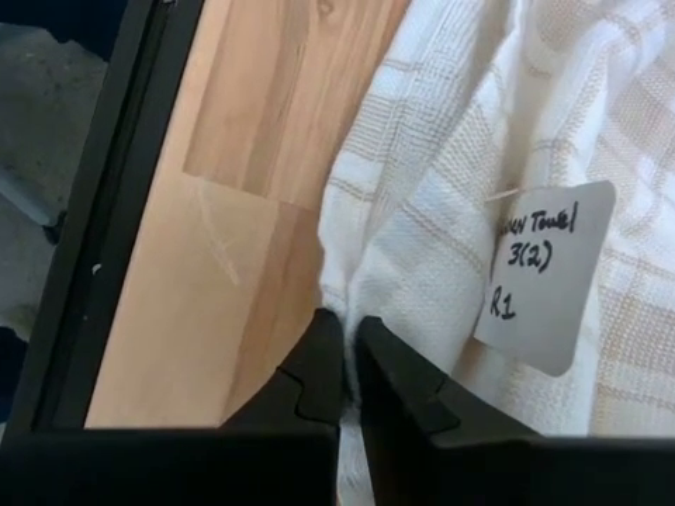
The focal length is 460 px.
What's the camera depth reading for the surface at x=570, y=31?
Close to 0.130m.
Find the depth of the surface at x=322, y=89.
0.138m or so.
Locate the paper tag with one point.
x=542, y=279
